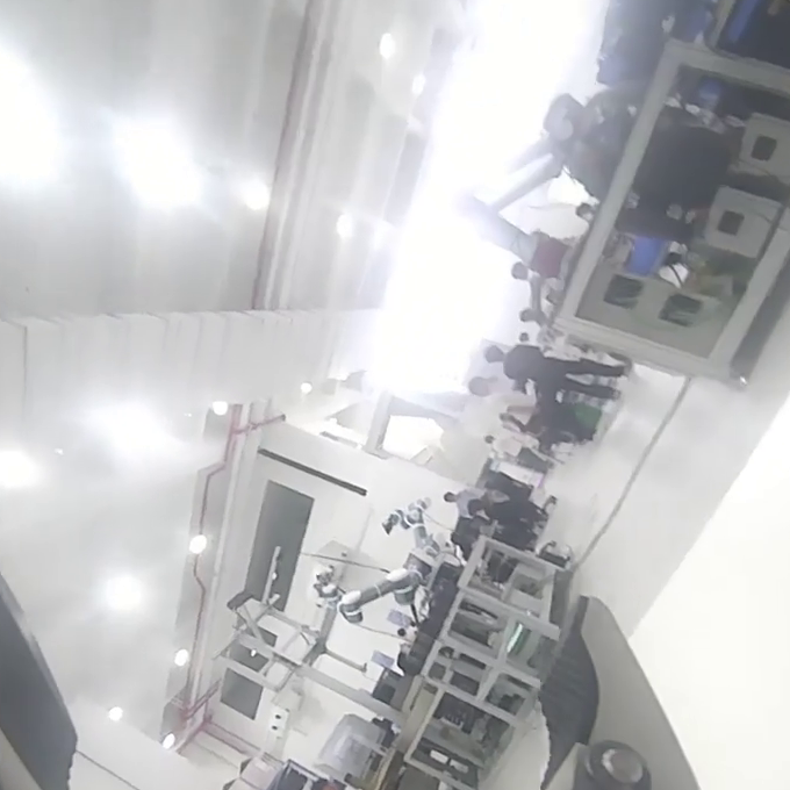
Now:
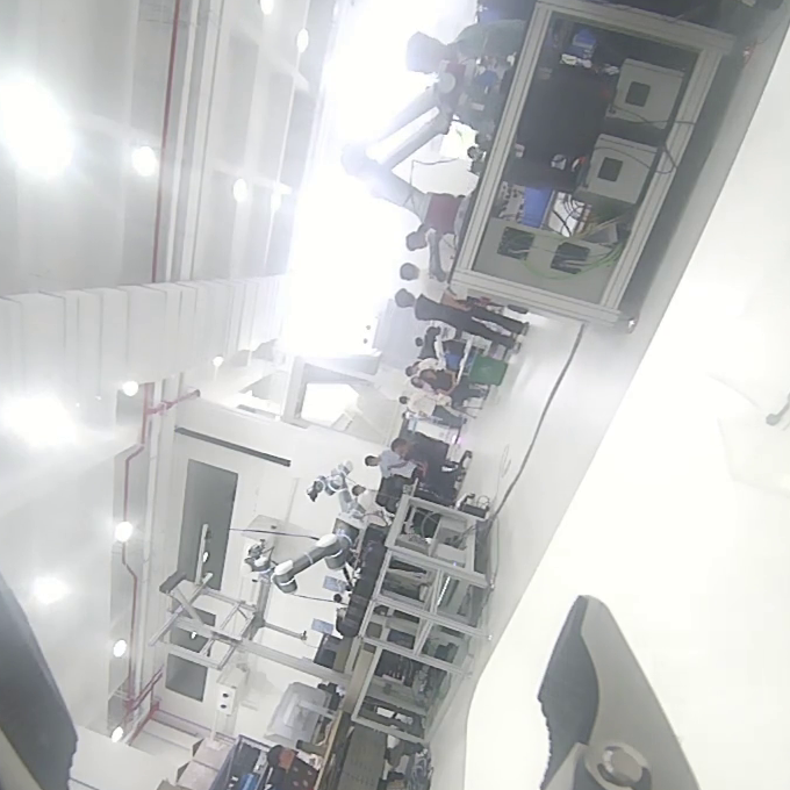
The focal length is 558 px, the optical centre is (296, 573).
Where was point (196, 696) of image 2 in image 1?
[249, 714]
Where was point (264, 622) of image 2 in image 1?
[325, 649]
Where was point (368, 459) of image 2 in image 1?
[447, 496]
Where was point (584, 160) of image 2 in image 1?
[703, 212]
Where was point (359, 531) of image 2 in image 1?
[431, 568]
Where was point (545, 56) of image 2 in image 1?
[668, 106]
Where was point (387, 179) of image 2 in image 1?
[494, 221]
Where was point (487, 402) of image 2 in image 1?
[577, 448]
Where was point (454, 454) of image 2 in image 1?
[537, 499]
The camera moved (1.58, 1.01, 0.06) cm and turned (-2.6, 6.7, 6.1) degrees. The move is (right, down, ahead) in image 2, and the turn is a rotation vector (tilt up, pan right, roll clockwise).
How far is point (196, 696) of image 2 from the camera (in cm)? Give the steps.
Same point in image 1: (249, 714)
Lens distortion: small
With the camera's turn undone = (249, 714) rotated by (2.6, -6.7, -6.1) degrees = (197, 697)
Parallax in x = 197 - 196 = 1 px, too small to triangulate
Estimated depth ≈ 655.1 cm
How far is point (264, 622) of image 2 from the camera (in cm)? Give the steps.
Same point in image 1: (325, 649)
Lens distortion: small
With the camera's turn undone = (325, 649) rotated by (2.6, -6.7, -6.1) degrees = (266, 623)
Parallax in x = 266 - 264 = 2 px, too small to triangulate
Estimated depth ≈ 567.3 cm
